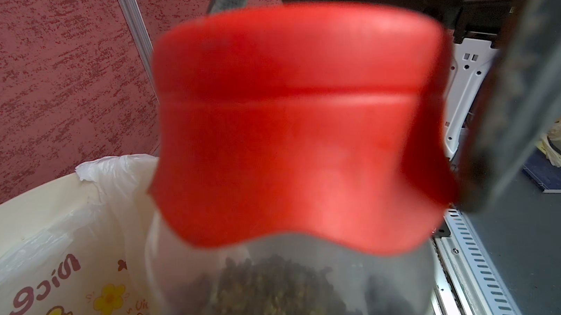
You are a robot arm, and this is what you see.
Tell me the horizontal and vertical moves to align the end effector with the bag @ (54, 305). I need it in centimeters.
left: 22.7 centimetres and down: 14.7 centimetres
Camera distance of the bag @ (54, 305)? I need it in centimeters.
23.5 centimetres
